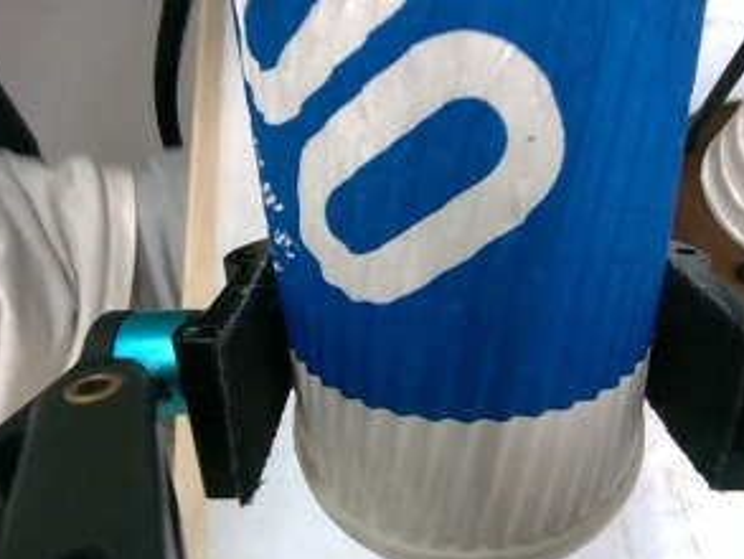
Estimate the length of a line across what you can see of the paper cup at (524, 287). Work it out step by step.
Actual span ≈ 5.3 cm
Edge pixels: (280, 287), (661, 287)
Span in the image = 661 - 280 = 381 px
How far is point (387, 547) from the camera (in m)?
0.086
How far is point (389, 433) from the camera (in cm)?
7.8
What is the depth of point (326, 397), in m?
0.082
